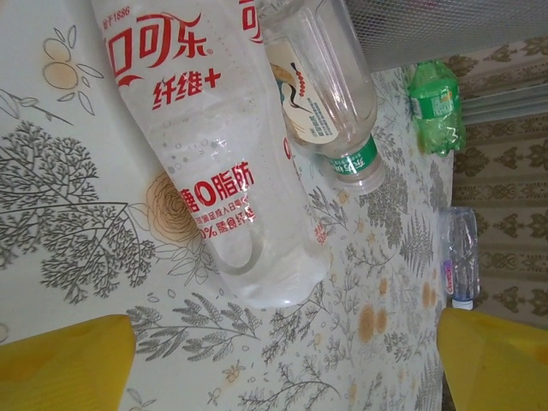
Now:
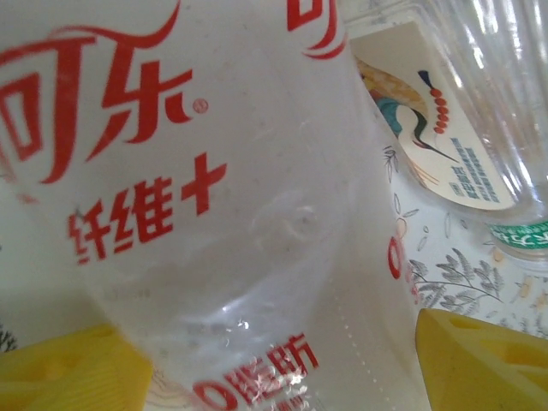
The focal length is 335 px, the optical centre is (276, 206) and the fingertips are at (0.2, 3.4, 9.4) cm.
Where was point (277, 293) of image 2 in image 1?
[239, 132]
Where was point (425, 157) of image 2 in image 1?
[296, 114]
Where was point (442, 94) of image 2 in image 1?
[301, 74]
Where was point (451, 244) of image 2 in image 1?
[315, 183]
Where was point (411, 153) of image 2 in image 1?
[290, 113]
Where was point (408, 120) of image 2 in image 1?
[287, 91]
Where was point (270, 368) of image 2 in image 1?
[232, 177]
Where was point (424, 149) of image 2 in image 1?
[295, 108]
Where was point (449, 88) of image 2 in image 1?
[303, 70]
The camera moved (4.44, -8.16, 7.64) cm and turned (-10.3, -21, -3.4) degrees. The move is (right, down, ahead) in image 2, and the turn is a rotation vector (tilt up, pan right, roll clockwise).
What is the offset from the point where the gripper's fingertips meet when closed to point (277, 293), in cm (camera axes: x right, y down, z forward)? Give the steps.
Match in image 1: (239, 132)
Lens distortion: small
Without the rotation = (239, 132) rotated by (10.3, 21, 3.4) degrees = (373, 63)
Disparity in y = 63 - 293 = -230 px
Pixels from centre = 63 - 206 = -143 px
Depth = (focal length · move down - pixels from centre · move ahead) / disparity = (335 · (-8.16) - (-143) · 7.64) / (-230) = (-2733.6 - (-1092.52)) / (-230) = -1641.08 / (-230) = 7.1 cm
Right of the camera = (x - centre x) · depth / focal length = (277 - 276) · 7.1 / 335 = 0.0 cm
Down from the camera = (y - centre y) · depth / focal length = (293 - 206) · 7.1 / 335 = 1.8 cm
From the fingertips = (right, down, depth) - fingertips = (0.0, 1.8, 7.1) - (0.2, 3.4, 9.4) = (-0.2, -1.6, -2.3) cm
Is that point where the fingertips would close? no
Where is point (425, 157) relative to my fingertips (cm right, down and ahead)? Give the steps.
Match in image 1: (296, 114)
Lens distortion: small
Without the rotation = (296, 114) rotated by (10.3, 21, 3.4) degrees = (444, 36)
Disparity in y = 36 - 157 = -121 px
Pixels from centre = 36 - 206 = -170 px
Depth = (focal length · move down - pixels from centre · move ahead) / disparity = (335 · (-8.16) - (-170) · 7.64) / (-121) = (-2733.6 - (-1298.8)) / (-121) = -1434.8 / (-121) = 11.9 cm
Right of the camera = (x - centre x) · depth / focal length = (425 - 276) · 11.9 / 335 = 5.3 cm
Down from the camera = (y - centre y) · depth / focal length = (157 - 206) · 11.9 / 335 = -1.7 cm
From the fingertips = (right, down, depth) - fingertips = (5.3, -1.7, 11.9) - (0.2, 3.4, 9.4) = (5.1, -5.1, 2.5) cm
Is that point where the fingertips would close? no
